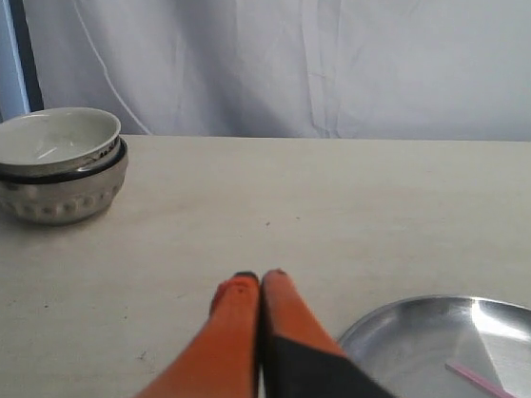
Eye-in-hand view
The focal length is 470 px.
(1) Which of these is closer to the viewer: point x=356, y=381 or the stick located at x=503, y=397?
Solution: Point x=356, y=381, it seems.
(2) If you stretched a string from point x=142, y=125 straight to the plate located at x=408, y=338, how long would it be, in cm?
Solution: That's roughly 53.5 centimetres.
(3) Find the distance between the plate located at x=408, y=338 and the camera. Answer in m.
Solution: It's 0.362 metres away.
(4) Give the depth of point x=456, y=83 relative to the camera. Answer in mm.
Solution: Maybe 731 millimetres.
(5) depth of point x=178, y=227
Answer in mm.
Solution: I'd estimate 478 millimetres.
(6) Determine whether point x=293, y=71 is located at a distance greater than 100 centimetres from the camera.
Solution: No
